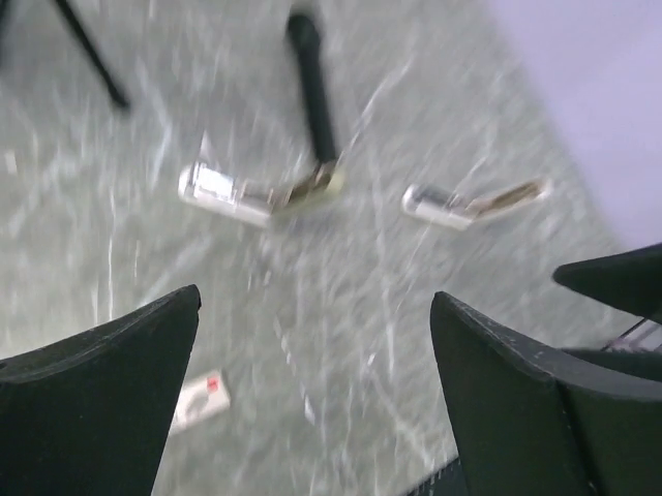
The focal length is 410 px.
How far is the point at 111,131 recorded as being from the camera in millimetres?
412

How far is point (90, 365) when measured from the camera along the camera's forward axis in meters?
0.08

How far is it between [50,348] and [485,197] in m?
0.59

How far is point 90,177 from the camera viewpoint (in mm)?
389

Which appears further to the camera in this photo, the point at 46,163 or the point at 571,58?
the point at 571,58

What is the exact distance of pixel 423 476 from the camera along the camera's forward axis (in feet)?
1.37

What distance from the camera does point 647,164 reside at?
643 mm

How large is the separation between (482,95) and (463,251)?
0.975ft

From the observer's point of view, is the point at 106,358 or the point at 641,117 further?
the point at 641,117

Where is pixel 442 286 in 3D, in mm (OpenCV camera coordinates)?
(141, 45, 506)

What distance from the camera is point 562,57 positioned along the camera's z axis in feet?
2.31

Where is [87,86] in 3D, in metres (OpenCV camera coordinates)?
(-0.252, -0.171, 0.417)

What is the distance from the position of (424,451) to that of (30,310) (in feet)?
1.31

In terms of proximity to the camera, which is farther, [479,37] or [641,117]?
[479,37]

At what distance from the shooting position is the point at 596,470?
60 millimetres

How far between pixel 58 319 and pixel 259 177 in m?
0.24

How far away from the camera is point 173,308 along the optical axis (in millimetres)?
126
